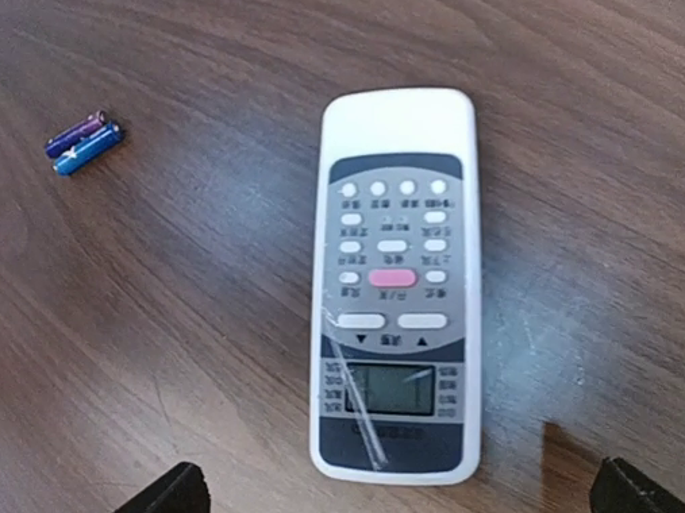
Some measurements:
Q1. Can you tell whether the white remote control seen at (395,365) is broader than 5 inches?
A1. no

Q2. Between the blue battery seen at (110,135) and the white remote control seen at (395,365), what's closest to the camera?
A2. white remote control

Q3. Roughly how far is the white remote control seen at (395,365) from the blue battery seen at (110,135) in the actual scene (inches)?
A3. 6.7

